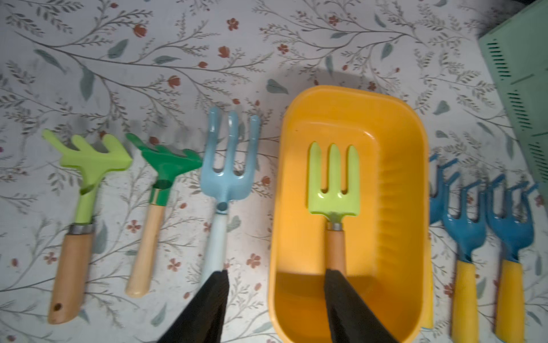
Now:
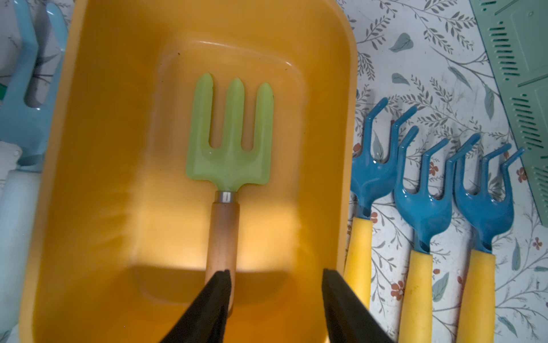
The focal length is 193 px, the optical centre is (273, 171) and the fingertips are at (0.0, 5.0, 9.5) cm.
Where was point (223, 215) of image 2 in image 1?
[337, 239]
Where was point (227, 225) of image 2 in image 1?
[341, 245]
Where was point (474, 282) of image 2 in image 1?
[507, 284]
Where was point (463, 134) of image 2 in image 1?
[490, 172]
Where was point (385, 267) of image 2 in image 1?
[438, 272]
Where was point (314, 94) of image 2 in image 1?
[387, 154]
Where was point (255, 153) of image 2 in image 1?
[350, 195]
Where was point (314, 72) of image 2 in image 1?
[388, 141]
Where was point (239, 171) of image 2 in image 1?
[342, 208]
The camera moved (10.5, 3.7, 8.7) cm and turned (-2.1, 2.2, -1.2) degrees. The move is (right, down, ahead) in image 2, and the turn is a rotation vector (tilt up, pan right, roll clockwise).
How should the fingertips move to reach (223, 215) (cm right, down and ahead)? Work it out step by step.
In image 1: (337, 239)
Lens distortion: small
Without the rotation = (337, 239) rotated by (2.1, -2.2, 1.2) degrees = (327, 232)
Shift in x = 327 - 223 = 104 px
Pixels from centre = 327 - 273 = 54 px
Depth = (focal length · move right - pixels from centre · move ahead) / shift = (193 · 10.5 - 54 · 8.7) / 104 = (2026.5 - 469.8) / 104 = 1556.7 / 104 = 15.0 cm
Right of the camera ≈ -3.9 cm
Down from the camera ≈ 3.2 cm
From the fingertips = (right, down, depth) - fingertips = (-3.9, 3.2, 15.0) - (0.0, 5.0, 9.5) = (-3.9, -1.8, 5.5) cm
Between the fingers? no
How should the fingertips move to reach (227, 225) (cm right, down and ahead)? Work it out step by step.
In image 1: (341, 245)
Lens distortion: small
Without the rotation = (341, 245) rotated by (2.1, -2.2, 1.2) degrees = (330, 237)
Shift in x = 330 - 227 = 103 px
Pixels from centre = 330 - 273 = 57 px
Depth = (focal length · move right - pixels from centre · move ahead) / shift = (193 · 10.5 - 57 · 8.7) / 103 = (2026.5 - 495.9) / 103 = 1530.6 / 103 = 14.9 cm
Right of the camera ≈ -3.5 cm
Down from the camera ≈ 3.9 cm
From the fingertips = (right, down, depth) - fingertips = (-3.5, 3.9, 14.9) - (0.0, 5.0, 9.5) = (-3.5, -1.1, 5.4) cm
Between the fingers? no
